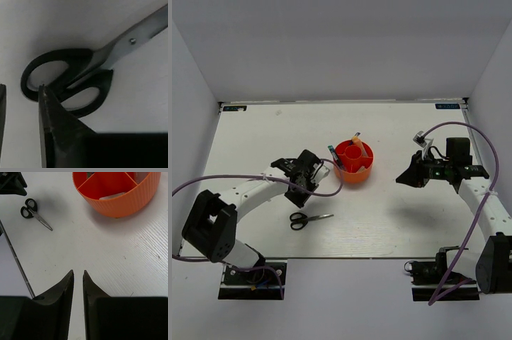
Q1. Which is farther from the spot the photo was taken from, the spot at pixel (149, 11) or the spot at pixel (133, 98)?
A1. the spot at pixel (133, 98)

Q2. Estimate the distance between the camera and the scissor handles at (67, 79). [centimetres]
A2. 19.9 centimetres

Q3. Compared with the spot at pixel (145, 99), is the spot at pixel (100, 63) closer to the camera? Write 1 for yes and 0 for no.
A3. 1

